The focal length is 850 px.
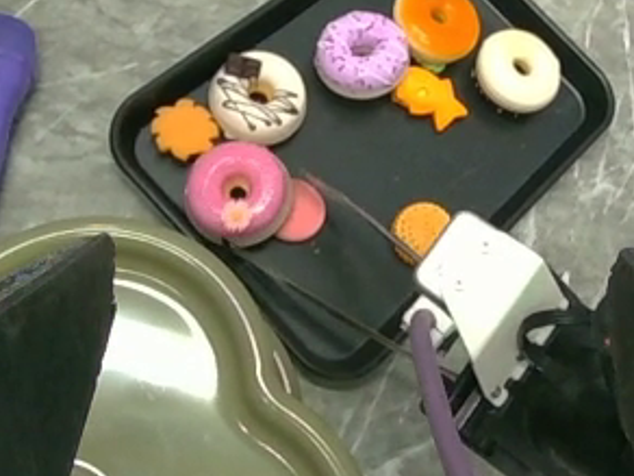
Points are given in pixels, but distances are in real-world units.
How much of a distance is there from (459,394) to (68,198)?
0.30 metres

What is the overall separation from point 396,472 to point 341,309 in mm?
111

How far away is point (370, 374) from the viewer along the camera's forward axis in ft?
1.89

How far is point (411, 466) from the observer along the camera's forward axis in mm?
565

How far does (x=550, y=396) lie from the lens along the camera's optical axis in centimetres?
38.8

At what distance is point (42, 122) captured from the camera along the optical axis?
22.79 inches

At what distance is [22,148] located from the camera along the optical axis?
22.49 inches

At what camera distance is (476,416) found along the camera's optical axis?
0.40 m

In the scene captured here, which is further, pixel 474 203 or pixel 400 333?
pixel 474 203

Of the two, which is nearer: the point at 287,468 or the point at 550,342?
the point at 287,468

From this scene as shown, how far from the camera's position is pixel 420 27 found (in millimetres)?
633

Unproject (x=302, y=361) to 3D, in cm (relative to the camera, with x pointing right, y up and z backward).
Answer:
(-0.8, -7.8, -55.8)

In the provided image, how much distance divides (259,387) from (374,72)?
359 millimetres

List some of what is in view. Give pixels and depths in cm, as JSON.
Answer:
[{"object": "pink donut", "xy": [237, 190], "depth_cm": 56.5}]

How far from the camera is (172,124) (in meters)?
0.58

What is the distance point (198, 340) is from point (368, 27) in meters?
0.37

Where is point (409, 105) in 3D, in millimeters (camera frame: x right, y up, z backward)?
(70, 100, -633)

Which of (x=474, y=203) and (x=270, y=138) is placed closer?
(x=270, y=138)
